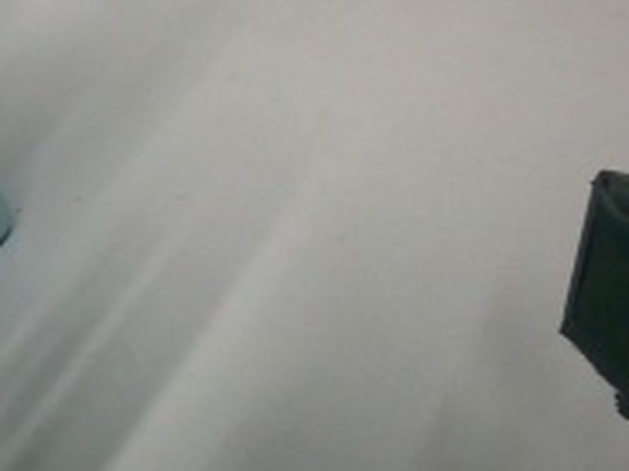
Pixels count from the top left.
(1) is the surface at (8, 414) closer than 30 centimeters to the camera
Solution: yes
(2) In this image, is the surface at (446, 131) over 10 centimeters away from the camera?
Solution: yes
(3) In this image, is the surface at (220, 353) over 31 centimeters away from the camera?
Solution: no
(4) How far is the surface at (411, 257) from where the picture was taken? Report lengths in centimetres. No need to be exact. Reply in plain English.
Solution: 15 centimeters.
